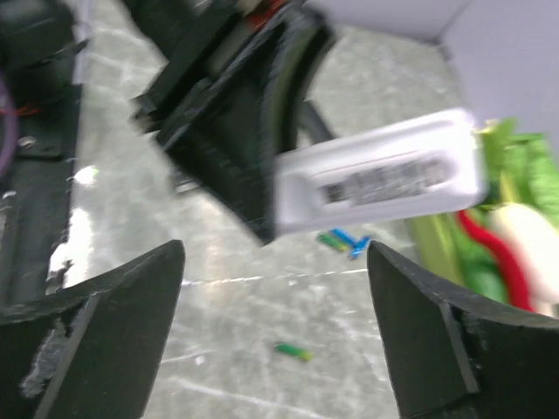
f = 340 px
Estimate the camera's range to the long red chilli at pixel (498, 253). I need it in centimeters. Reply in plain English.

The distance from the camera to the long red chilli at pixel (498, 253) is 37.1 cm.

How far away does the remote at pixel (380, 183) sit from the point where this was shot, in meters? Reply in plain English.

In camera coordinates, the remote at pixel (380, 183) has a depth of 0.171 m.

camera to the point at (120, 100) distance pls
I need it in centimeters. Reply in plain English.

Measured from the camera, the point at (120, 100) is 46.2 cm away.

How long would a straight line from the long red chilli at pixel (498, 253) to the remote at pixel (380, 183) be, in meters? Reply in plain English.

The segment joining the long red chilli at pixel (498, 253) and the remote at pixel (380, 183) has a length of 0.279 m.

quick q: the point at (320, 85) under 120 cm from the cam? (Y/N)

Y

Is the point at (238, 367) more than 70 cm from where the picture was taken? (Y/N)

N

